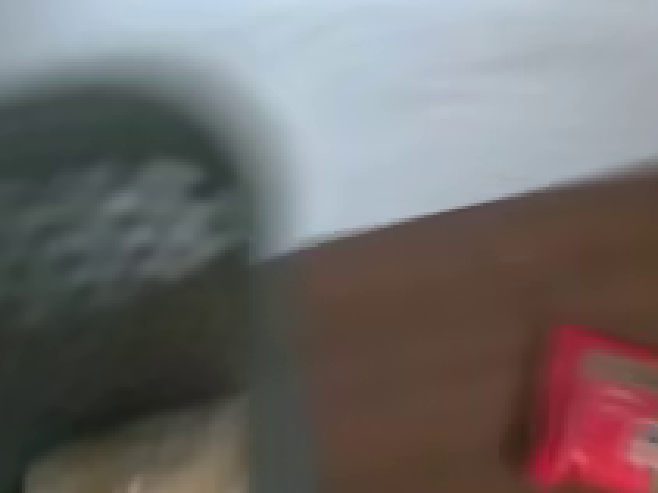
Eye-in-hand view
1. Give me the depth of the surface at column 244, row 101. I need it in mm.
About 535 mm.
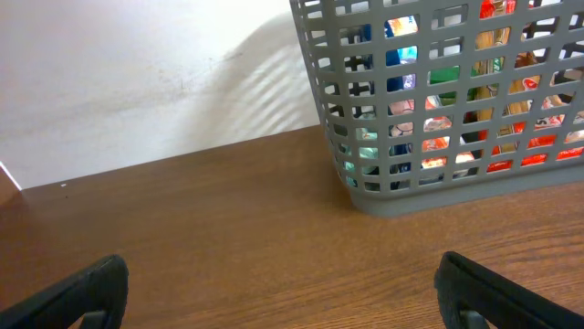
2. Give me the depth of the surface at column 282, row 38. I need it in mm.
About 543 mm.
